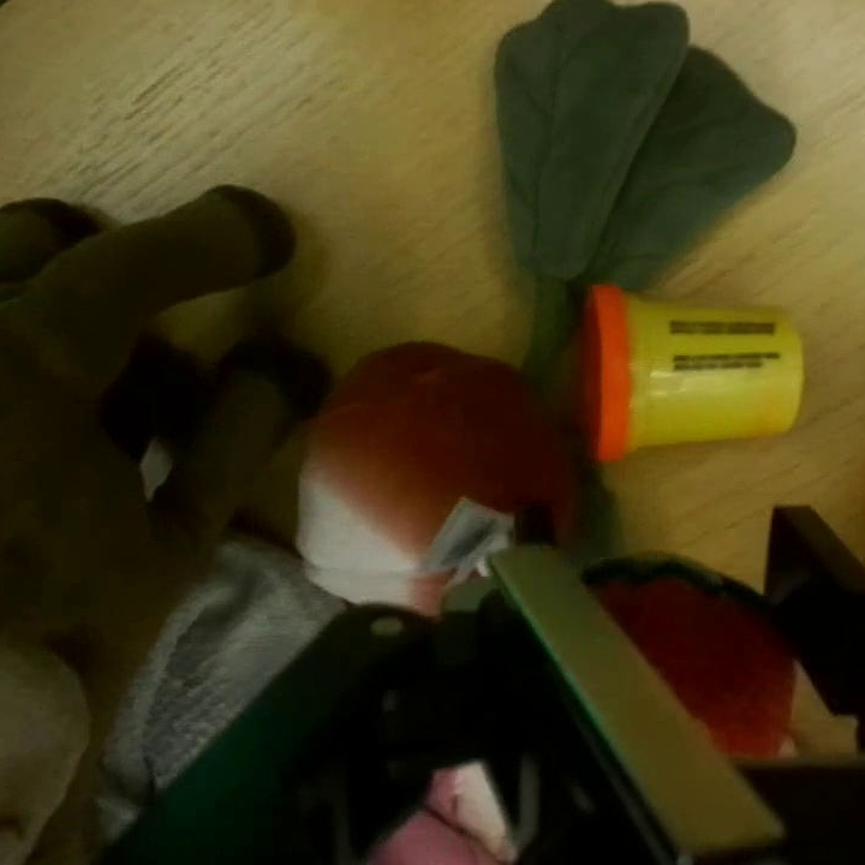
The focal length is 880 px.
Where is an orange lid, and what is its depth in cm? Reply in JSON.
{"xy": [607, 334], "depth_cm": 23.4}
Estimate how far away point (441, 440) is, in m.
0.224
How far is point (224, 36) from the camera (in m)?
0.280
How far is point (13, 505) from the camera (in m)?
0.204
